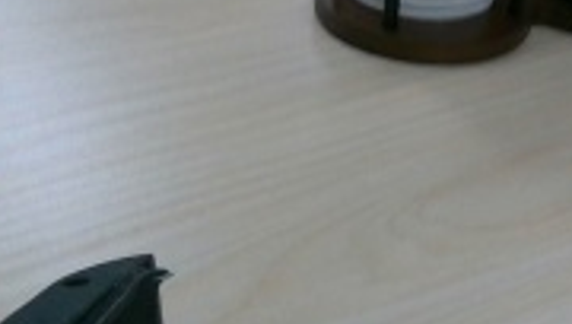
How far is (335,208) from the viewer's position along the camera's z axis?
9.01 inches

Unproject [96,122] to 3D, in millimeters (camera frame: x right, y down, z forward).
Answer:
(-66, -13, 269)

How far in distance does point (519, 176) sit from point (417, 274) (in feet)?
0.218

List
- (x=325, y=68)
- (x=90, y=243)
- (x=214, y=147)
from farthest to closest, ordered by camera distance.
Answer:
(x=325, y=68) > (x=214, y=147) > (x=90, y=243)

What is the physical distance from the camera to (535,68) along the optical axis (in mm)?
305

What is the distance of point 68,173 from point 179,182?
0.036 metres

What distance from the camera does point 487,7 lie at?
324 millimetres

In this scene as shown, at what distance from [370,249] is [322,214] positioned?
0.022 metres

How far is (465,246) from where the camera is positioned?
213 mm

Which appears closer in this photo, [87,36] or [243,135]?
[243,135]

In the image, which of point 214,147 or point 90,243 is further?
point 214,147

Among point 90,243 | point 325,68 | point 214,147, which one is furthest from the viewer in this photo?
point 325,68

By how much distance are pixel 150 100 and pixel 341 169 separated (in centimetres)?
8.3

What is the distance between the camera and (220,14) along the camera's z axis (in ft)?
1.123

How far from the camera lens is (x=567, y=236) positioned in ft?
0.707

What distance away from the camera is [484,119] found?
27.1 cm

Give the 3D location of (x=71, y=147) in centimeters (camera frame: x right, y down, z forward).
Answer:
(-7.2, -0.4, 25.6)

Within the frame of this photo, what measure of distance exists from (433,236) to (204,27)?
16.3 cm

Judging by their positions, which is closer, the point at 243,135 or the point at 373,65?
the point at 243,135

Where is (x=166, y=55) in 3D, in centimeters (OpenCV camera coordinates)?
(-4.8, -4.4, 31.0)

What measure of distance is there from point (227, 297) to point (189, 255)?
2.1cm

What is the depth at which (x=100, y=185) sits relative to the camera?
0.239 m

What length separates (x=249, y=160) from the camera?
250mm
